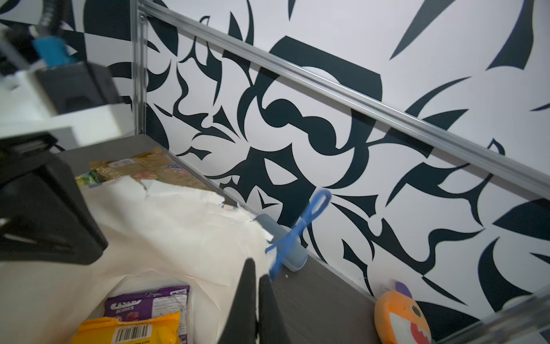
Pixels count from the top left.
How far does point (326,147) lie from the point of view of this shot? -> 50.0 centimetres
Point (115,326) — depth? -> 25.5 centimetres
Can you tell if point (289,183) is more than 24 centimetres away from the camera? -> yes
farther from camera: point (439,127) or point (295,54)? -> point (295,54)
How far off is point (459,59) from whoever took this picture? -> 33.8 centimetres
